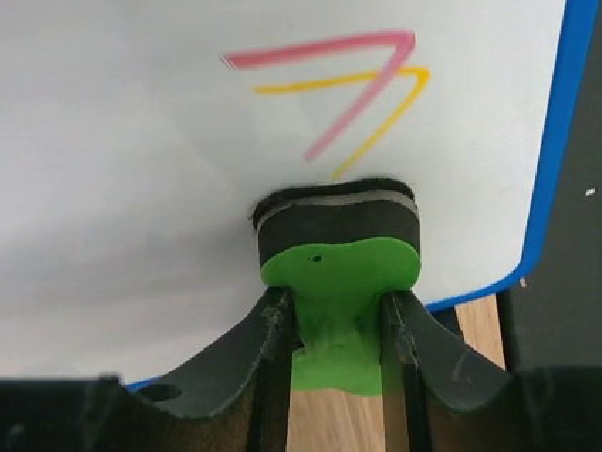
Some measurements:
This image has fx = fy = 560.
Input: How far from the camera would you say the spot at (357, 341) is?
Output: 14.2 cm.
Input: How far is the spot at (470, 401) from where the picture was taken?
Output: 6.7 cm.
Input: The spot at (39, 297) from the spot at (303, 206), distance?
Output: 8.4 cm.
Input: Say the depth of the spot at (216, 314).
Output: 17.1 cm.
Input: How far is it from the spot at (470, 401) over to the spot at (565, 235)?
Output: 15.9 cm.
